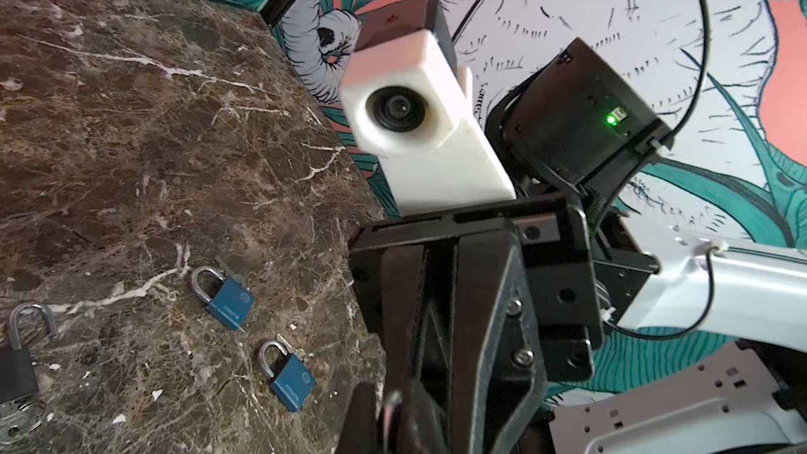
### Imagine showing someone this image flipped left-to-right; which object would they see farther right, the lock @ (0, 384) or the padlock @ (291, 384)?
The lock.

### Counting everything to the gripper's left as seen by the camera, is the padlock one of the things counted?
Yes.

### To close the horizontal gap between the lock and the gripper by moving only the gripper, should it be shifted right or left?
Left.

